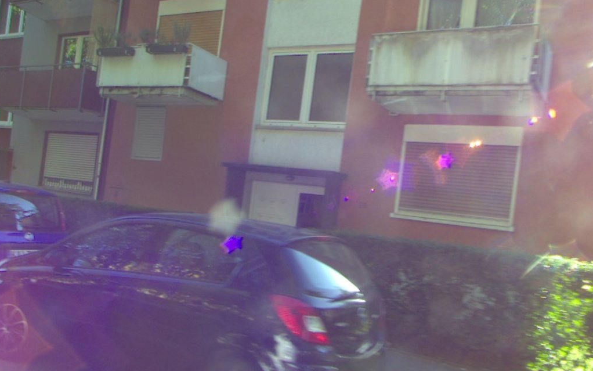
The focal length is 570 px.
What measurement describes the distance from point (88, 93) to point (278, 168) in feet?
19.9

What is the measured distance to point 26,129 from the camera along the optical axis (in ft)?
55.7

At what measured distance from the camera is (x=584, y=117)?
9.02m

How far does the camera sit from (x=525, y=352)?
6.60 metres

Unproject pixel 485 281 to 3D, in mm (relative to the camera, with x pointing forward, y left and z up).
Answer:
(6688, -2218, -1089)

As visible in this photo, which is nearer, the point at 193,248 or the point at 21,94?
the point at 193,248

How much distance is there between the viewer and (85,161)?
15671 mm

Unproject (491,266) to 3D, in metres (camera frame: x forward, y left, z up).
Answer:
(6.59, -2.25, -0.90)

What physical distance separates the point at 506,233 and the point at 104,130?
9.88 metres

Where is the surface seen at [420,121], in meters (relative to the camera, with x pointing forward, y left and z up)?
(10.35, -2.21, 1.09)

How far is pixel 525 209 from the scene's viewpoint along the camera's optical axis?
9270mm

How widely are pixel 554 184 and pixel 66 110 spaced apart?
1133 centimetres

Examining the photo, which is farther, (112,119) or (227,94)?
(112,119)

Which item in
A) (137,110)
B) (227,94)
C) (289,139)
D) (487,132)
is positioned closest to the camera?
(487,132)

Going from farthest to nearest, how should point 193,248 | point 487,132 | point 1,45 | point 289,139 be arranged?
1. point 1,45
2. point 289,139
3. point 487,132
4. point 193,248

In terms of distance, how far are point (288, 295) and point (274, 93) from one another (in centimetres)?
944

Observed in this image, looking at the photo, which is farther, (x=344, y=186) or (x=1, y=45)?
(x=1, y=45)

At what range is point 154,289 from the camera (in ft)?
13.6

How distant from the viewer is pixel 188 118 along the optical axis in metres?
13.2

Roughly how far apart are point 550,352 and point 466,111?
453cm

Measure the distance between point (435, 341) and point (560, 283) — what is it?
183cm

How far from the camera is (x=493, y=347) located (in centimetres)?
680

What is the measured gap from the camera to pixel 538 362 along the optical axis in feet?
22.8
